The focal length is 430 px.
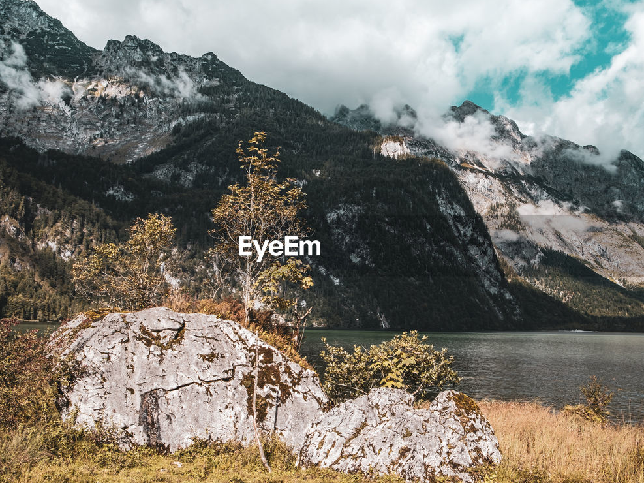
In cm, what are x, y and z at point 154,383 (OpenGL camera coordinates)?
(-490, -417, -1273)

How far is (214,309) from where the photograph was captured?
17629 mm

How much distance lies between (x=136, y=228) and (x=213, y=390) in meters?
16.8

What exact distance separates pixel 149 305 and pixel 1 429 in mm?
10528

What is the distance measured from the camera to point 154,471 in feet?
34.5

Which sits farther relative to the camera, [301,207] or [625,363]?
[625,363]

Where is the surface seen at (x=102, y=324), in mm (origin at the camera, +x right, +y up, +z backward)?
(-6880, -2626, -13735)

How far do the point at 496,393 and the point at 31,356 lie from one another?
124ft

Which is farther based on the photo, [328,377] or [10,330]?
[328,377]

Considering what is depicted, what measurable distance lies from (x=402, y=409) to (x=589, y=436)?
7.02 m

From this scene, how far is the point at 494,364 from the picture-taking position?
210 feet

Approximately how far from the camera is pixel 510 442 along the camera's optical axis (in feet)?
38.2

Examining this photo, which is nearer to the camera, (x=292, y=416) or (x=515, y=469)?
(x=515, y=469)

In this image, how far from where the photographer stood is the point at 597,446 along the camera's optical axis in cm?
1074

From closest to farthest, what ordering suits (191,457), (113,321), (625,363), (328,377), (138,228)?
(191,457) < (113,321) < (328,377) < (138,228) < (625,363)

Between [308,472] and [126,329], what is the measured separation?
24.0ft

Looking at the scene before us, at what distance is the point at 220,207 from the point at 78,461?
12.1 m

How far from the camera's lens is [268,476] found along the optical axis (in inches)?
399

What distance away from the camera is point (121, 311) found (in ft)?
52.5

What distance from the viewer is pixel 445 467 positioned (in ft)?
31.4

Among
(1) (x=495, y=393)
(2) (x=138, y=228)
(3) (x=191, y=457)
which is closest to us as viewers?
(3) (x=191, y=457)

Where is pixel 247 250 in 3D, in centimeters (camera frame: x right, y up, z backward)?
(-336, -45, -1959)

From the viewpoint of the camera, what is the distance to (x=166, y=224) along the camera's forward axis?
2616 cm
